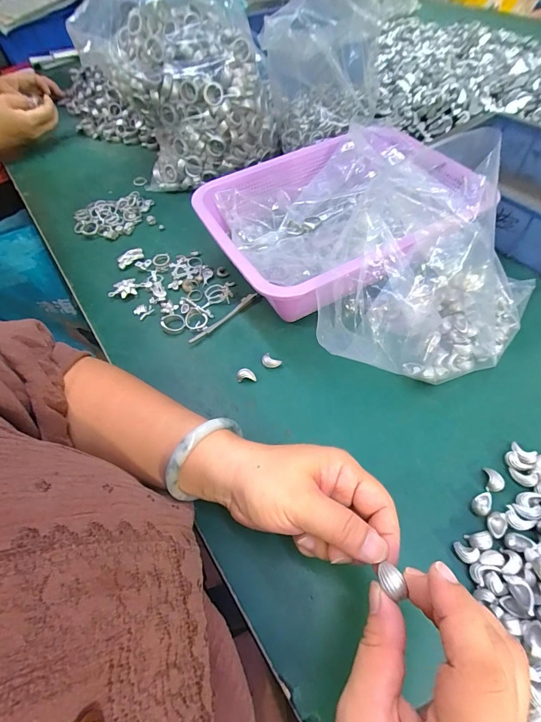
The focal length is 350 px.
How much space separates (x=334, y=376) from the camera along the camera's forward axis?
36.4cm

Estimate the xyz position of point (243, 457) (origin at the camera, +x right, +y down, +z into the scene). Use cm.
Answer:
(-1.8, 6.3, 23.0)

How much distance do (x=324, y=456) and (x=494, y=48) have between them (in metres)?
1.00

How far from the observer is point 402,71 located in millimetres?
722

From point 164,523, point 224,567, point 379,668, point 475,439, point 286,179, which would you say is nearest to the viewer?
point 379,668

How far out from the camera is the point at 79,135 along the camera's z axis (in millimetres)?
673

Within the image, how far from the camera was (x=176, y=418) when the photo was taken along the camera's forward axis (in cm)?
26.7

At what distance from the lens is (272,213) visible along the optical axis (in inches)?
18.11

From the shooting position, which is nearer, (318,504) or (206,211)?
(318,504)

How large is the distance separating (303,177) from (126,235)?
0.26 m

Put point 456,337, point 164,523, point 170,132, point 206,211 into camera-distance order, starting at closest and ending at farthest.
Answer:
1. point 164,523
2. point 456,337
3. point 206,211
4. point 170,132

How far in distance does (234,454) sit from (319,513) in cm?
6.8

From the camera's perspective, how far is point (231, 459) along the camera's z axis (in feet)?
0.76

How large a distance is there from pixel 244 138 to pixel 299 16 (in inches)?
5.82

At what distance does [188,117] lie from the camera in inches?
18.90

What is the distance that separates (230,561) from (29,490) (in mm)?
168

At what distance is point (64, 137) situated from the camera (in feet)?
2.23

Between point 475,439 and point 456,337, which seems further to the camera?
point 456,337

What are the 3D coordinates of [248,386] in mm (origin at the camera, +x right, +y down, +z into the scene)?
(-23, 27, 364)

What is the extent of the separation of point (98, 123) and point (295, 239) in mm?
538

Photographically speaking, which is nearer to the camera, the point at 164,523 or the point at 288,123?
the point at 164,523

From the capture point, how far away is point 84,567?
15.3 centimetres

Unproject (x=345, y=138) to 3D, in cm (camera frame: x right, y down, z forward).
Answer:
(10.1, -29.8, 46.8)
